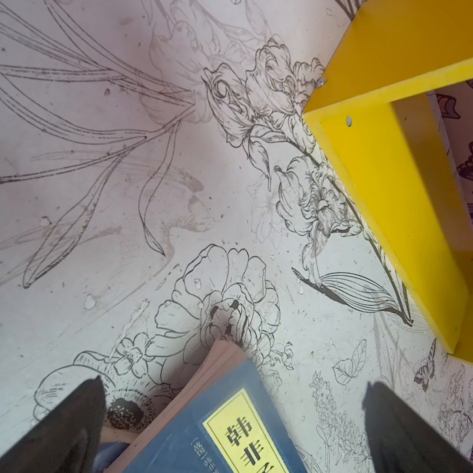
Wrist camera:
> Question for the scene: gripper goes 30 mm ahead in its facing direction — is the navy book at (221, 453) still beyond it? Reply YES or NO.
YES
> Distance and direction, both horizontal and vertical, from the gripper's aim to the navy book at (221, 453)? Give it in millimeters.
Translate 6 mm left and 108 mm down.
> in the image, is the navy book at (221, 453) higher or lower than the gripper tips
In the image, the navy book at (221, 453) appears lower than the gripper tips.
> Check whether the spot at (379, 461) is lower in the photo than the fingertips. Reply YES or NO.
YES.
